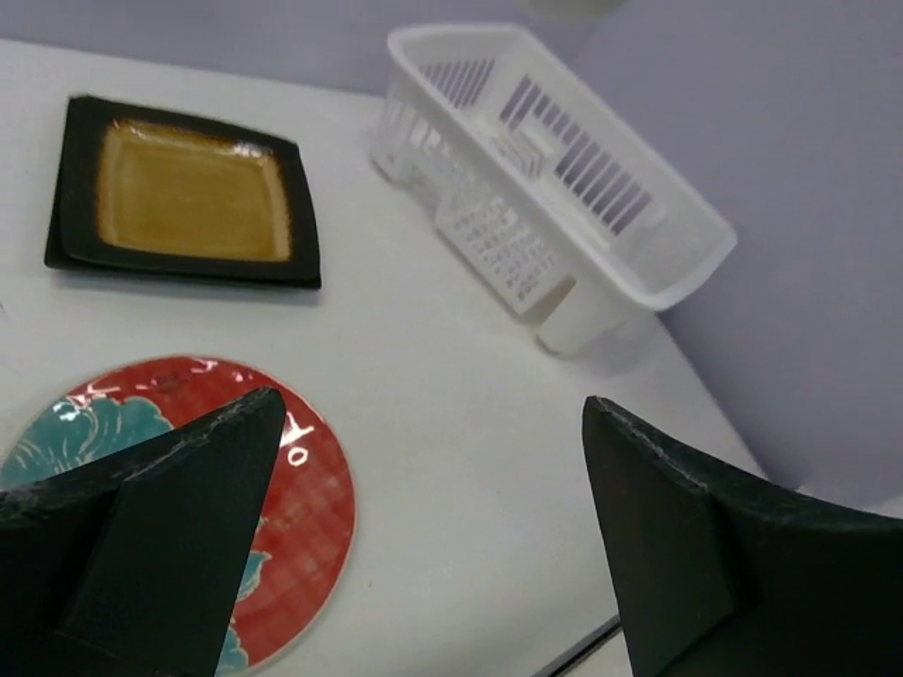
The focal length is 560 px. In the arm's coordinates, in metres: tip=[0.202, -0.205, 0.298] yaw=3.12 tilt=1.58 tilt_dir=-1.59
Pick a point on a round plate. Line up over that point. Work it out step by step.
Round plate: pixel (148, 398)
Where the gripper would land: (224, 626)
Gap right in the picture ≈ -0.088 m
Gap up in the picture ≈ 0.131 m
Picture right, in the arm's axes = (cos(yaw), sin(yaw)) = (cos(3.12), sin(3.12)) = (-1.000, 0.022)
Picture up, in the arm's axes = (-sin(yaw), cos(yaw)) = (-0.022, -1.000)
Move = gap right * picture right + gap up * picture up = -0.088 * (-1.000, 0.022) + 0.131 * (-0.022, -1.000) = (0.085, -0.133) m
Goal = tip + move = (0.202, -0.205) + (0.085, -0.133) = (0.287, -0.338) m
Distance to move = sqrt(0.085^2 + (-0.133)^2) = 0.158 m
Lined up before moving (within 0.02 m)? 0.158 >= 0.02, so no
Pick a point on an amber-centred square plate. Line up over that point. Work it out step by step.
Amber-centred square plate: pixel (164, 191)
Where the gripper would land: (224, 626)
Gap right in the picture ≈ -0.142 m
Gap up in the picture ≈ 0.329 m
Picture right, in the arm's axes = (cos(yaw), sin(yaw)) = (cos(3.12), sin(3.12)) = (-1.000, 0.022)
Picture up, in the arm's axes = (-sin(yaw), cos(yaw)) = (-0.022, -1.000)
Move = gap right * picture right + gap up * picture up = -0.142 * (-1.000, 0.022) + 0.329 * (-0.022, -1.000) = (0.135, -0.332) m
Goal = tip + move = (0.202, -0.205) + (0.135, -0.332) = (0.337, -0.537) m
Distance to move = sqrt(0.135^2 + (-0.332)^2) = 0.358 m
Lined up before moving (within 0.02 m)? 0.358 >= 0.02, so no
